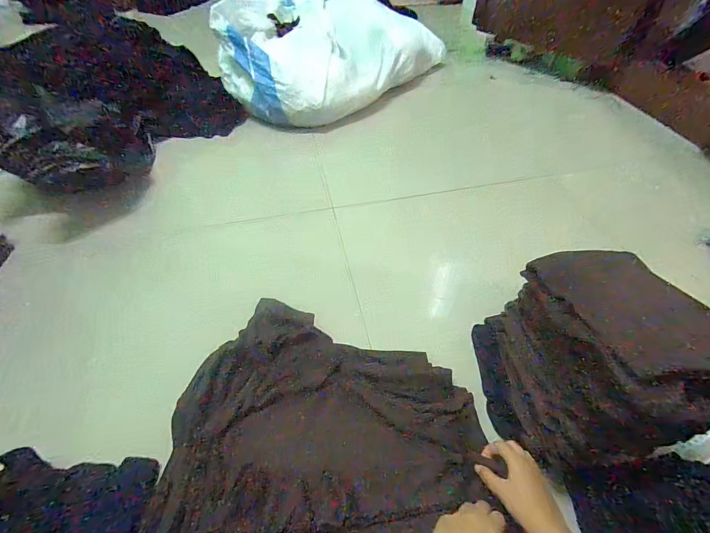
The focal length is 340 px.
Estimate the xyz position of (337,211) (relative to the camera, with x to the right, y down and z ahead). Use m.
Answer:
(-0.043, -0.136, 0.833)

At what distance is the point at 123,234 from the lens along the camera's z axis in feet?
2.43

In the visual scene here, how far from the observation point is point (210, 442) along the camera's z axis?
45.6 centimetres

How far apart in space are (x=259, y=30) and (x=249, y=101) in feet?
0.83

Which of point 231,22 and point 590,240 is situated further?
point 231,22

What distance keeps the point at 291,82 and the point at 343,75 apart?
160 millimetres

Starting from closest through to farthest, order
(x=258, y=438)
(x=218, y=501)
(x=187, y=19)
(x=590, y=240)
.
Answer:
(x=218, y=501), (x=258, y=438), (x=590, y=240), (x=187, y=19)

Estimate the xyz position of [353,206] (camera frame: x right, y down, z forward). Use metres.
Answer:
(-0.004, -0.150, 0.840)

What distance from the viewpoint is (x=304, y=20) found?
120.1 centimetres

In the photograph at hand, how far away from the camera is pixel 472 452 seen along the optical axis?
459 mm

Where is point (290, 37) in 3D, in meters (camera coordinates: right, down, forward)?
(-0.201, -0.711, 1.036)

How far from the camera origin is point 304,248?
32.89 inches

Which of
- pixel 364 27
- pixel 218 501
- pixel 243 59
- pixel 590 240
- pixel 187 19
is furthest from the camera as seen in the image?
pixel 187 19

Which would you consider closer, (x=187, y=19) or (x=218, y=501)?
(x=218, y=501)

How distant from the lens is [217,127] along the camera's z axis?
3.418ft

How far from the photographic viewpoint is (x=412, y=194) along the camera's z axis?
32.63 inches

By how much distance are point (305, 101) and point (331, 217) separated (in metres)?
0.40

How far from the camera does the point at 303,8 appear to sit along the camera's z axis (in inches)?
48.19

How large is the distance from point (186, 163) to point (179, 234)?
259 mm

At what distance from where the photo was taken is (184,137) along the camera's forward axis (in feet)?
3.32

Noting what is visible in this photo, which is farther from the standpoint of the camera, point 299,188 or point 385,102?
point 385,102

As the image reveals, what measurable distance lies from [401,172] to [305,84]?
399 mm

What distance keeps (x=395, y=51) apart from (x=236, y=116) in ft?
1.82
